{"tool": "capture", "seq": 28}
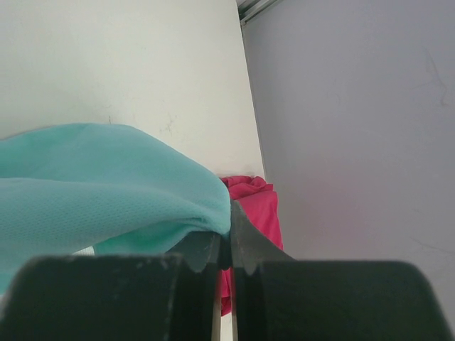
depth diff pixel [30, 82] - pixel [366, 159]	-14 centimeters
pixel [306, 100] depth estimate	52 centimeters
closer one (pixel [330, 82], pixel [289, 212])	pixel [330, 82]
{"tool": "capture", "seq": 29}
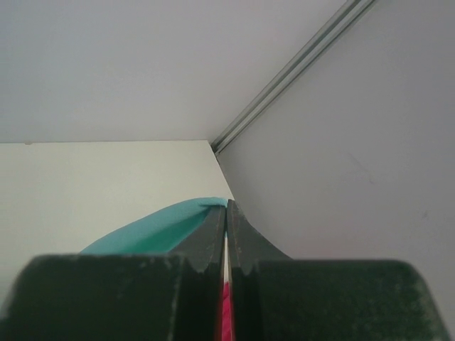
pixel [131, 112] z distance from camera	52 centimeters
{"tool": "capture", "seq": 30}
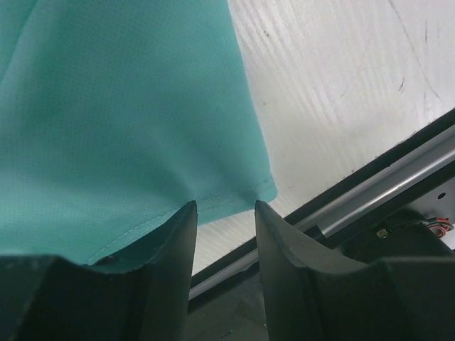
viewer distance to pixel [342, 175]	18 centimeters
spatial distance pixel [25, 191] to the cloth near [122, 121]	6 centimeters
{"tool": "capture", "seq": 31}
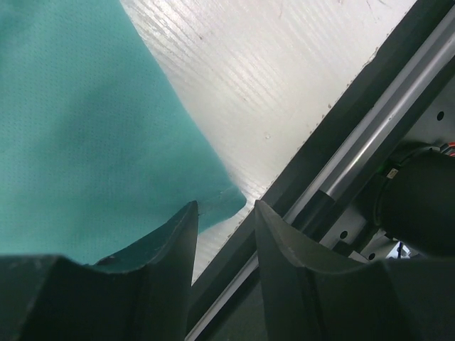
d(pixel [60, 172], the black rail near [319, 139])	14 centimeters
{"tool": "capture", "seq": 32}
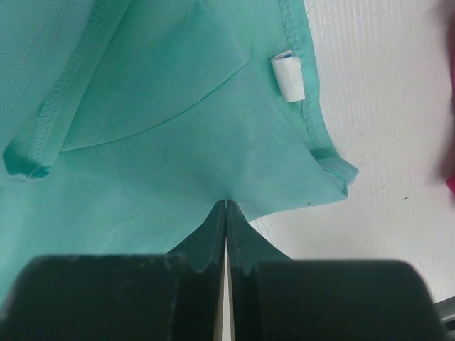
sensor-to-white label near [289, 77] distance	16 centimeters
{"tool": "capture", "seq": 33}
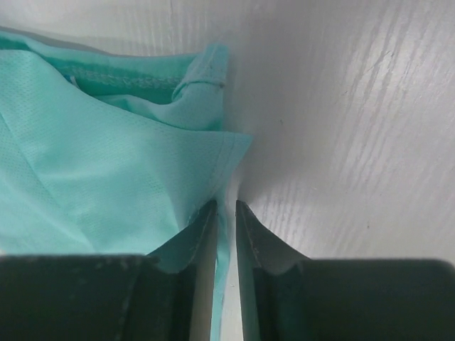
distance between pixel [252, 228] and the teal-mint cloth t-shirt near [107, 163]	8 centimeters
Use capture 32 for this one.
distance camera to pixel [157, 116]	16 centimeters
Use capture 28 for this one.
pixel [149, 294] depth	3 centimeters
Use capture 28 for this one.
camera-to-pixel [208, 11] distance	50 centimeters
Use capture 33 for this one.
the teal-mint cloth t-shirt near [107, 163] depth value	14 centimeters
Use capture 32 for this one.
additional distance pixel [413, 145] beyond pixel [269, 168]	3 centimeters
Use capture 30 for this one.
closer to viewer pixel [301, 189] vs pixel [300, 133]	pixel [300, 133]
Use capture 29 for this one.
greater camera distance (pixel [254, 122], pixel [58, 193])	pixel [254, 122]
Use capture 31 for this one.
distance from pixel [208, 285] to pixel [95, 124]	12 centimeters
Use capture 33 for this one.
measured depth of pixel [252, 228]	11 centimeters
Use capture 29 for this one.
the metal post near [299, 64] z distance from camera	59 centimeters
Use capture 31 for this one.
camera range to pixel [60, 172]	12 centimeters
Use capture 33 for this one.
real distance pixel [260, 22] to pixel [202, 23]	2 centimeters
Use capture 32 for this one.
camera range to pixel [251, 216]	20 centimeters
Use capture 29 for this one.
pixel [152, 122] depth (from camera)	58 centimeters
